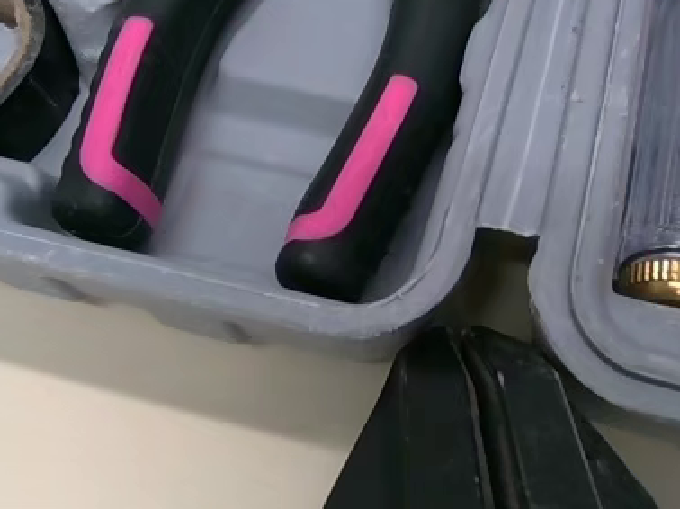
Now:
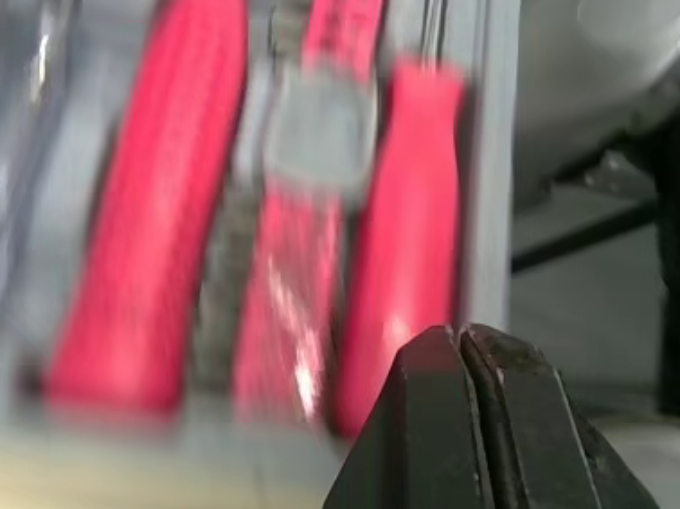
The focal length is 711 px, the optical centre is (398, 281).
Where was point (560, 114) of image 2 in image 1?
out of view
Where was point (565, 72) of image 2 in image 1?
out of view
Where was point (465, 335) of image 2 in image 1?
on the gripper
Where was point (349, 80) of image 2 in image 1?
out of view
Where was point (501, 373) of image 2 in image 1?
on the gripper
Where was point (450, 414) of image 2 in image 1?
on the gripper
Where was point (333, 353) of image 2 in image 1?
out of view
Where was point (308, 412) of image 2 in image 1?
out of view
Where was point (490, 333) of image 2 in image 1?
on the gripper
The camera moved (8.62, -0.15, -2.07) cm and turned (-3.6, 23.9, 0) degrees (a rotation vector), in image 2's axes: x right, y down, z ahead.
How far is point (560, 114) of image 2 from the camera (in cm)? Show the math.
Same point in image 1: out of view, so can't triangulate
Estimated depth ~ 34.5 cm
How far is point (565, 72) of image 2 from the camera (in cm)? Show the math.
Same point in image 1: out of view, so can't triangulate
Estimated depth ~ 34.3 cm
